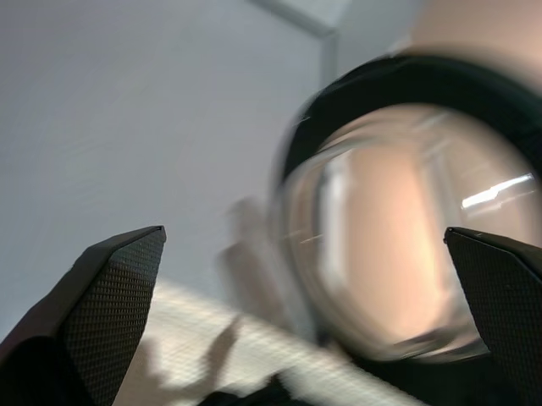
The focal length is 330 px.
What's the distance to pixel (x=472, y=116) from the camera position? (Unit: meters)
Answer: 0.30
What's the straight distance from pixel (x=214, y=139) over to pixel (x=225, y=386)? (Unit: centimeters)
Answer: 71
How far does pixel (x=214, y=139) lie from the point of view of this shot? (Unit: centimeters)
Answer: 93
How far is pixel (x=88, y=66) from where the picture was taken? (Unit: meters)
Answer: 0.88
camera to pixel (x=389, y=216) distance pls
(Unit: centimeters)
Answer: 36
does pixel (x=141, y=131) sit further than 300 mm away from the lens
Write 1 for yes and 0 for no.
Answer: 1
